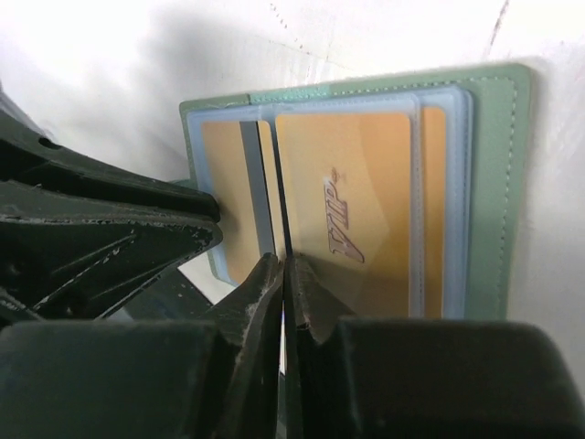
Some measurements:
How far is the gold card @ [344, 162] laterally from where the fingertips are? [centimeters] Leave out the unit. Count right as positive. +2.1
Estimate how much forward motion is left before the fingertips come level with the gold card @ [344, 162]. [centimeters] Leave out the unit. 1.0
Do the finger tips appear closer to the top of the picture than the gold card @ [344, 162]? no
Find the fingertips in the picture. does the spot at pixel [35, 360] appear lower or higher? lower
